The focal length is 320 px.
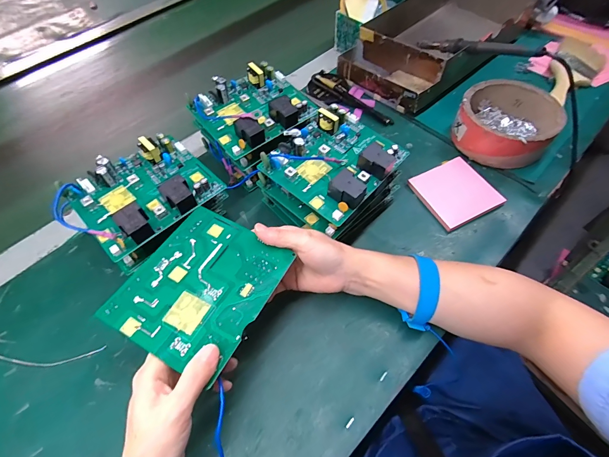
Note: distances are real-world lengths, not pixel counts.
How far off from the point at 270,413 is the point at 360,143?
0.29 meters

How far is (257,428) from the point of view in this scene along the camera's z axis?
287 mm

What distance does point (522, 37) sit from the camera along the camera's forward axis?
1.913ft

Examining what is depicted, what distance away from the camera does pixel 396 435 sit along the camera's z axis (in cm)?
42.7

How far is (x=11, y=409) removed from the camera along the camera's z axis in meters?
0.31

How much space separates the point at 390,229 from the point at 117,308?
0.30 meters

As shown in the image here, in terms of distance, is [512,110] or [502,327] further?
[512,110]

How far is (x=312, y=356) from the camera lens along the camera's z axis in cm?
31.8

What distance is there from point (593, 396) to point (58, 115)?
30.24 inches

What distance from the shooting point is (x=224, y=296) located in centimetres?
27.3

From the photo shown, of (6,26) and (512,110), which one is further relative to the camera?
(6,26)

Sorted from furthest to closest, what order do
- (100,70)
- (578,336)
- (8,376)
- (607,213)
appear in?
(607,213) > (100,70) > (8,376) > (578,336)

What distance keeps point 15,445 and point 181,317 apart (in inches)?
8.14

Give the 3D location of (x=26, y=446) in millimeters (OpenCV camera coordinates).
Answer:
(-252, 198, 291)

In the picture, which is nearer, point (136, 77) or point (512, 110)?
point (512, 110)

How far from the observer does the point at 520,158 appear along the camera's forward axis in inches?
15.92

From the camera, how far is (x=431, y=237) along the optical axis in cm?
38.5

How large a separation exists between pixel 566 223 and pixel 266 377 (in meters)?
1.26

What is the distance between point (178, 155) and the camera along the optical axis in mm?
370

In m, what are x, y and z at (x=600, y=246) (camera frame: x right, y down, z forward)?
(0.762, 0.047, 0.825)

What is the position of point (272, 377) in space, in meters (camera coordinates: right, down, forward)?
(-0.031, 0.142, 0.307)

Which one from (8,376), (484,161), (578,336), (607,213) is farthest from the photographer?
(607,213)

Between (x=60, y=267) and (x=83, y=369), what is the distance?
0.14 metres
